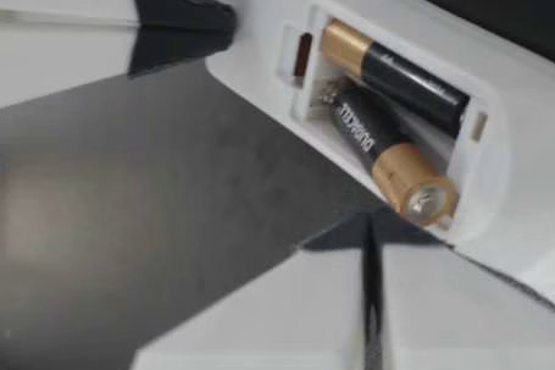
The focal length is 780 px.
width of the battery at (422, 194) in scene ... 1.3 centimeters
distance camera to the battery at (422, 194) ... 17.1 centimeters
